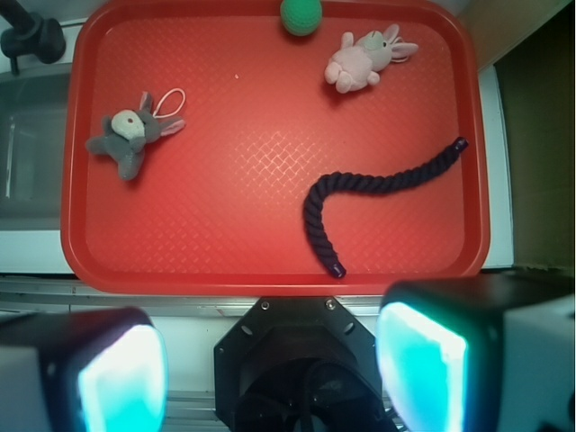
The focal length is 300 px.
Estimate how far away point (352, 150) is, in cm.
29.4
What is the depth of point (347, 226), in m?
0.29
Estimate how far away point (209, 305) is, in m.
0.28
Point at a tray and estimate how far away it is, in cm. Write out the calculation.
Position in the image: (226, 244)
Edge pixels: (66, 147), (483, 147)
Apparent size = 483 - 66 = 417 px
Physical size ~ 40.9 cm
Depth = focal length * physical size / apparent size = 300 * 40.9 / 417 = 29.4 cm
